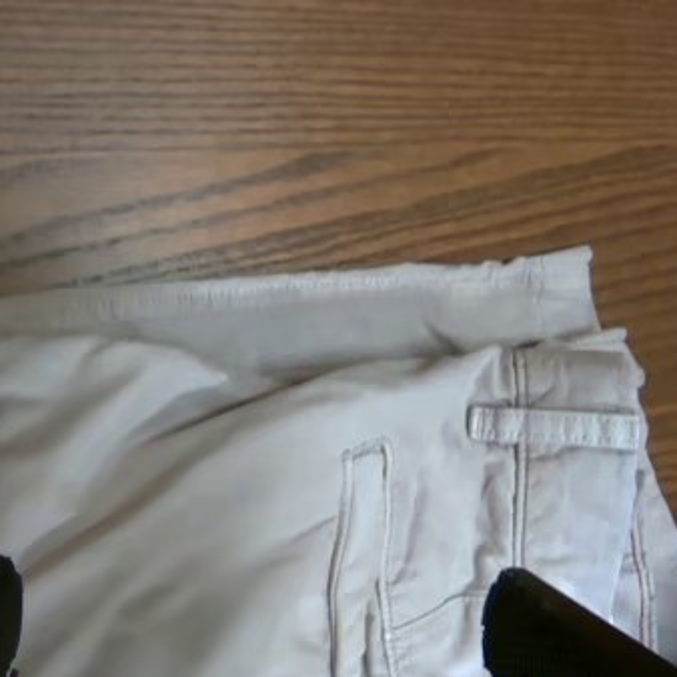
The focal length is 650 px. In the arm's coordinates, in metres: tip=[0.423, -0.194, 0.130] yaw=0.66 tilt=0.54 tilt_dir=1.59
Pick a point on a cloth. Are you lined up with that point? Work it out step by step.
Cloth: at (263, 459)
Spot straight below the gripper: (125, 451)
Offset right in the image: about 0.045 m
Offset up in the image: about -0.003 m
Image right, in the arm's axes = (cos(yaw), sin(yaw)) = (cos(0.66), sin(0.66)) = (0.790, 0.613)
Image up, in the arm's axes = (-sin(yaw), cos(yaw)) = (-0.613, 0.790)
Move = offset right * image right + offset up * image up = 0.045 * (0.790, 0.613) + (-0.003) * (-0.613, 0.790) = (0.037, 0.025) m
Target = tip + move = (0.423, -0.194) + (0.037, 0.025) = (0.460, -0.169) m
Length of the move = sqrt(0.037^2 + 0.025^2) = 0.045 m
Lined up (within 0.02 m)? 0.045 >= 0.02, so no
